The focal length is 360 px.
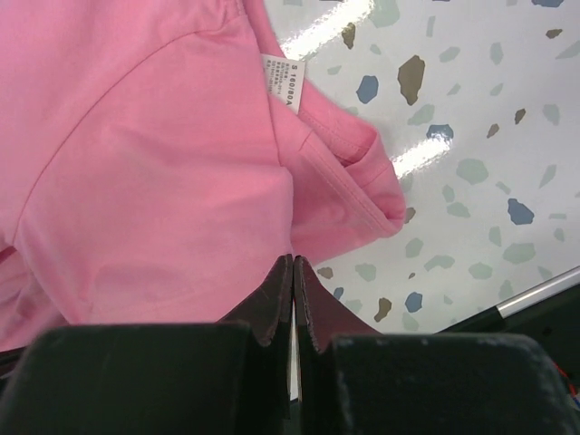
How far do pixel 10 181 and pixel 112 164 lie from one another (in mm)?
74

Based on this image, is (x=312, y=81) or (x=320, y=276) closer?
(x=312, y=81)

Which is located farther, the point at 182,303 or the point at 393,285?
the point at 393,285

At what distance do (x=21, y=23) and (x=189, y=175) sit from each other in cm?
13.0

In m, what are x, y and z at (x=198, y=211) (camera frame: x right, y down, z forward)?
(-0.060, -0.007, 0.216)

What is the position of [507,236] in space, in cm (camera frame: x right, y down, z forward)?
(13.7, 0.8, 23.0)

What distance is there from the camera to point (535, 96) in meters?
0.20

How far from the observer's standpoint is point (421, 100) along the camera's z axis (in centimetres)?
21.0

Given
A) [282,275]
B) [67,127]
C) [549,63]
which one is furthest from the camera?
[67,127]

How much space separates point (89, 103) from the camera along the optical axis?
22.0 cm

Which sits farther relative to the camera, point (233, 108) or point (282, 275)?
point (233, 108)

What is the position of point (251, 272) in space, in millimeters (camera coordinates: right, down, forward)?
(-27, 29, 213)

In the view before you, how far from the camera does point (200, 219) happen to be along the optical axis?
216mm

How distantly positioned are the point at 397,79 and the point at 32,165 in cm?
23.5

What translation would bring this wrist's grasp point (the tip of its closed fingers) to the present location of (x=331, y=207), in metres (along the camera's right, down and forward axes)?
(0.022, -0.027, 0.063)

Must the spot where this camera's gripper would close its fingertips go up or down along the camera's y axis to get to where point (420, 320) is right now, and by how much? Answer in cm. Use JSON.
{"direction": "down", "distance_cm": 5.1}

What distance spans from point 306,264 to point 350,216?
0.275 ft

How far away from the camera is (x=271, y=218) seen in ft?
0.68

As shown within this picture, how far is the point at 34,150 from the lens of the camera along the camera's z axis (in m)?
0.23

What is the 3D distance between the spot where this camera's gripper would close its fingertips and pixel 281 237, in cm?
5.9

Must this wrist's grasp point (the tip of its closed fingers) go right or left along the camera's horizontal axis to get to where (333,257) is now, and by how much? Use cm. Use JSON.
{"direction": "right", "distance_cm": 2.6}

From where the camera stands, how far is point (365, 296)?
0.818 ft

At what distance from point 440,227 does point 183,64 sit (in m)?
0.19

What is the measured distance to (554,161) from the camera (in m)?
0.21

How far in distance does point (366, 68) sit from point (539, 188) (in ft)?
0.43

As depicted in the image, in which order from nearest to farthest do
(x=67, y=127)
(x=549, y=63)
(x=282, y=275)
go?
1. (x=282, y=275)
2. (x=549, y=63)
3. (x=67, y=127)

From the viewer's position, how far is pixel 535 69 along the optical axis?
0.20 metres
